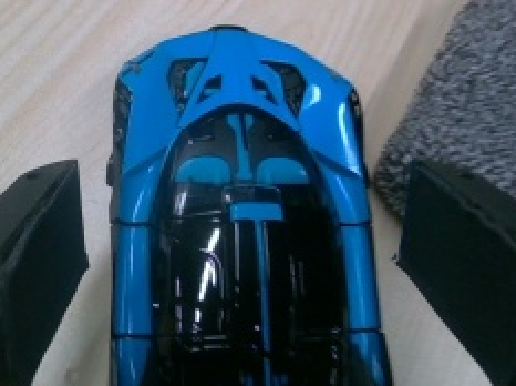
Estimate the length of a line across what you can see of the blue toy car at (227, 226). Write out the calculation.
Actual size ≈ 5.2 cm
Edges: (112, 227), (369, 225)
Size in pixels = √((369 - 112)² + (227 - 225)²) = 257 px
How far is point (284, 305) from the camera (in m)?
0.089
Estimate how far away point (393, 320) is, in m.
0.134
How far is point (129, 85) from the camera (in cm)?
10.8
